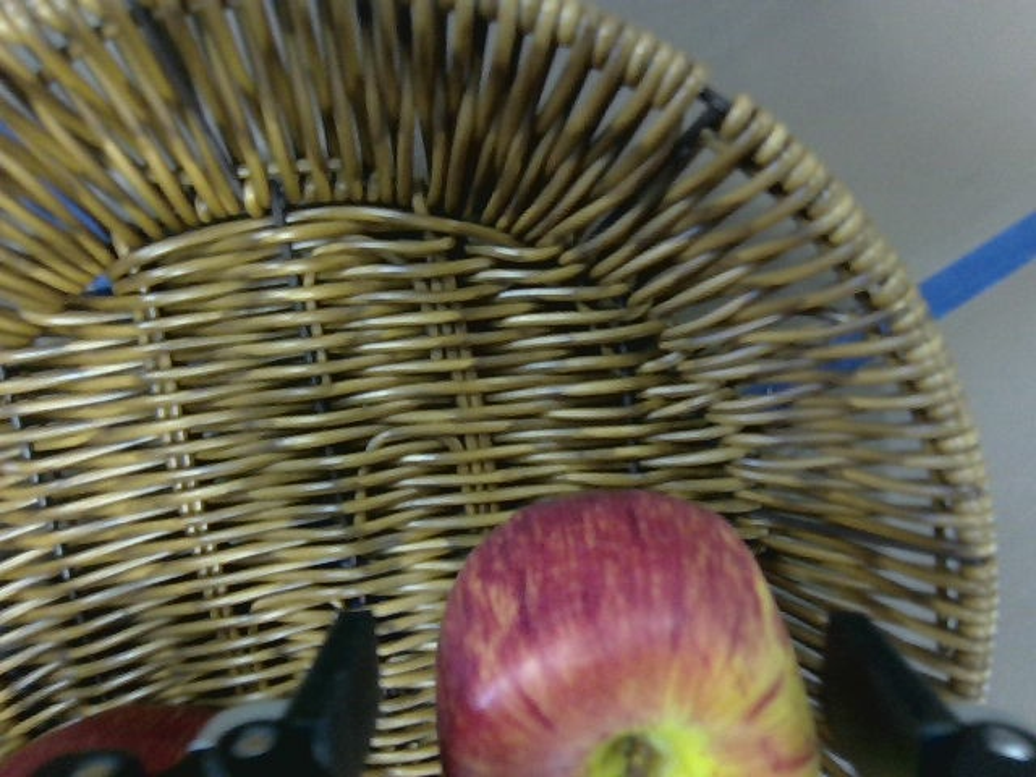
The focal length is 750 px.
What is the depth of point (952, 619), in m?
0.148
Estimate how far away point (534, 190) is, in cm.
14.9
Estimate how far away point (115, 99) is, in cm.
12.8
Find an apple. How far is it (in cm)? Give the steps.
Pixel: (617, 646)
Opposite edges: (441, 633), (787, 633)
Size in pixels = 787 − 441 = 346 px
Real size ≈ 5.4 cm
Depth = focal length × real size ÷ size in pixels = 750 × 5.4 ÷ 346 = 11.7 cm
